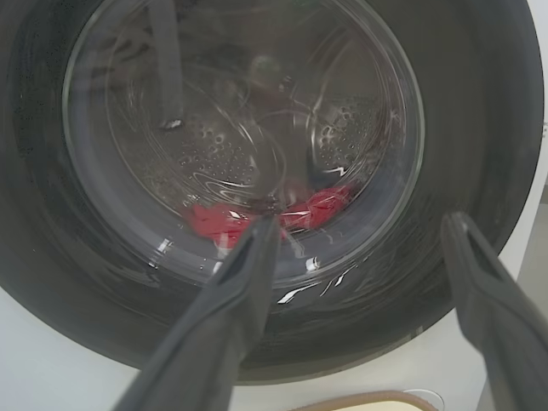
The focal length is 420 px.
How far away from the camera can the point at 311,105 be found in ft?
1.376

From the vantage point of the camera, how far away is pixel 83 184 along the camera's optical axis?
41.5 cm

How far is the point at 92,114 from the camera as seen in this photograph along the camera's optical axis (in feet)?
1.320

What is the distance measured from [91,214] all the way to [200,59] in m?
0.174

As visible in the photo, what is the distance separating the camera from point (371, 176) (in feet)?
1.449

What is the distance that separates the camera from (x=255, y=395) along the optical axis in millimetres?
534

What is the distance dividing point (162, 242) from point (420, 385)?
0.380 metres

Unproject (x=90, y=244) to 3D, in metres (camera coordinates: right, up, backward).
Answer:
(-0.163, -0.036, -0.417)

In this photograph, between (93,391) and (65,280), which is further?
(93,391)

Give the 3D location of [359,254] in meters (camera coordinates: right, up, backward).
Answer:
(0.092, -0.054, -0.441)

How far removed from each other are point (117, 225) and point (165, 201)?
0.061m

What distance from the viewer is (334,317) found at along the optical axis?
43.8cm

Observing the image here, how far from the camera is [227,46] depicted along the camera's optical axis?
0.381 meters

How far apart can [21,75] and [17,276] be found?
0.579 ft

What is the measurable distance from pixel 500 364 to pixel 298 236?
43.3 cm

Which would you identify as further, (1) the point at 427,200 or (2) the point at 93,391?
(2) the point at 93,391

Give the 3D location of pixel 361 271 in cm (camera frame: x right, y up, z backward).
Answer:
(9.1, -7.0, -43.0)

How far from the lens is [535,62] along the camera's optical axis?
0.293 meters

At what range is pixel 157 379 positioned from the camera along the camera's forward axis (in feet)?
0.225

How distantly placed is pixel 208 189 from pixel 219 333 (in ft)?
1.358

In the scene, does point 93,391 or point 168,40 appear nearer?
point 168,40
